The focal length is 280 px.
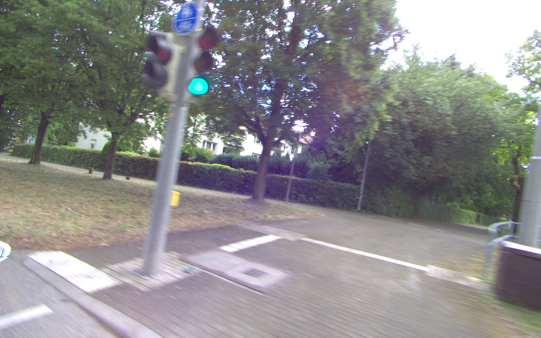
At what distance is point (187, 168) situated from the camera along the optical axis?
18448 millimetres

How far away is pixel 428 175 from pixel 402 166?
335 cm

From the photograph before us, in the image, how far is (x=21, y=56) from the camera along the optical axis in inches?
317

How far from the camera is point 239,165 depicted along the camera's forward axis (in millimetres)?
18884

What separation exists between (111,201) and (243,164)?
38.1 ft

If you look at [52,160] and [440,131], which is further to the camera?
[52,160]

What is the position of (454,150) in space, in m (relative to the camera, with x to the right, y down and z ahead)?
(10.60, -1.46, 16.13)

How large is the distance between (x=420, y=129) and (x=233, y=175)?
38.5 ft

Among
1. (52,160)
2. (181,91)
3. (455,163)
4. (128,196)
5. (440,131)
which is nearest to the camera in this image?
(181,91)

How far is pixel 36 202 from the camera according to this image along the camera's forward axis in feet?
20.7

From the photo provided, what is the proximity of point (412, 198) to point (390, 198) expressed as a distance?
339 cm

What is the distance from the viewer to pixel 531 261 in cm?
401

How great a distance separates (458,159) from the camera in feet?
61.6

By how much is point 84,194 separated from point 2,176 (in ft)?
13.4

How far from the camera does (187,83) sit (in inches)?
132

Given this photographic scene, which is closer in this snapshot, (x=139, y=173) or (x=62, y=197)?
(x=62, y=197)

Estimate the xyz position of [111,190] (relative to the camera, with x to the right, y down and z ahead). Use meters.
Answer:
(-5.27, 0.45, 9.13)

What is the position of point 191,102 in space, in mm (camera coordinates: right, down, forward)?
(-1037, -914, 3579)

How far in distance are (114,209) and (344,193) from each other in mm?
12393

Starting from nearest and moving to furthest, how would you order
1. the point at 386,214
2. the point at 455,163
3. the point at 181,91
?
the point at 181,91 < the point at 386,214 < the point at 455,163

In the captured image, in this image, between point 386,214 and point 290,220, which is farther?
point 386,214

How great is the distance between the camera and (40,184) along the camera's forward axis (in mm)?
8559

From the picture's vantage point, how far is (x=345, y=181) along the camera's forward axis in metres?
19.6
